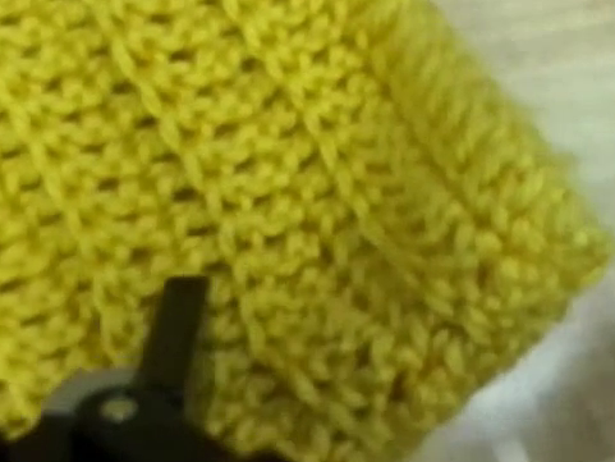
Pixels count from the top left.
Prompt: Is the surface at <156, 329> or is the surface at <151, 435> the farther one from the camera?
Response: the surface at <156, 329>

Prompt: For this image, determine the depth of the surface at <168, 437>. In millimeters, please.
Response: approx. 111 millimeters

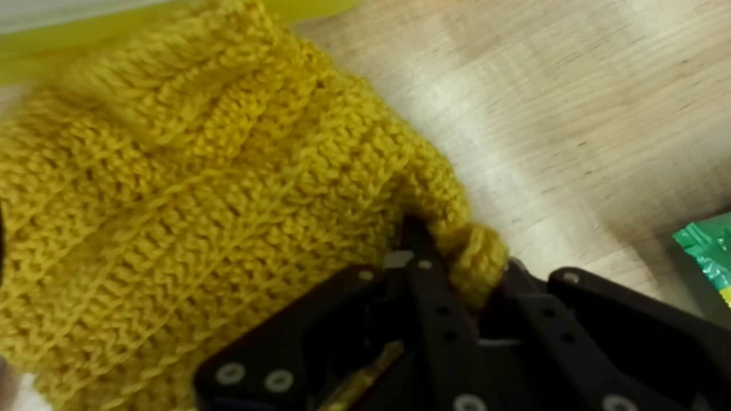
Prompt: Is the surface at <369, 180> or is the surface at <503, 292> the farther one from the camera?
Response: the surface at <369, 180>

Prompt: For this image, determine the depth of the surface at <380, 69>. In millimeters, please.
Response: approx. 188 millimeters

